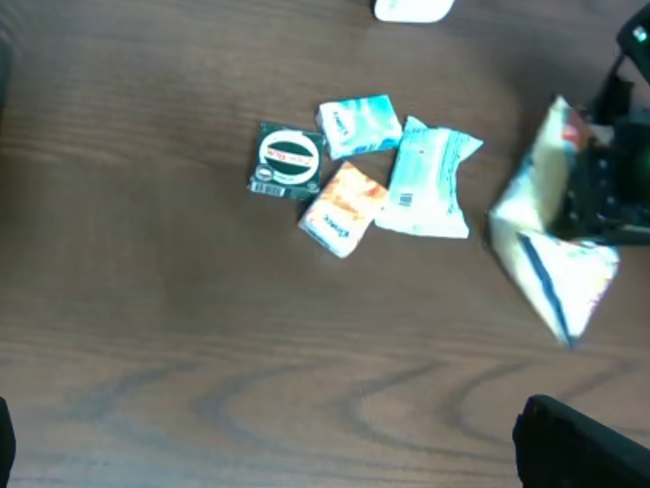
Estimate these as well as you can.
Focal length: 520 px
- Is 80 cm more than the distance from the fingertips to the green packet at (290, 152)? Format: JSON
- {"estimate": true}
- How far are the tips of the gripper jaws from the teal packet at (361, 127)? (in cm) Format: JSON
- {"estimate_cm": 43.5}
